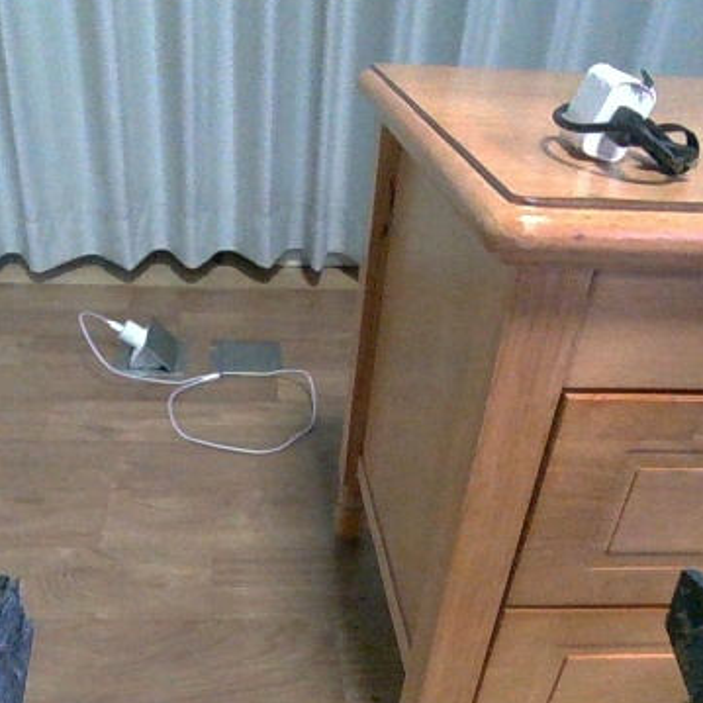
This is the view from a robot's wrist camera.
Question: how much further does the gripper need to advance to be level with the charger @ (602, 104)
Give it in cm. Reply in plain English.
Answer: The gripper's remaining advance to be level with the charger @ (602, 104) is 33.4 centimetres.

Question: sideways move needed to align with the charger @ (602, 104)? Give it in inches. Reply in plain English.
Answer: To be in line with the charger @ (602, 104), the fingertips should slide 6.1 inches right.

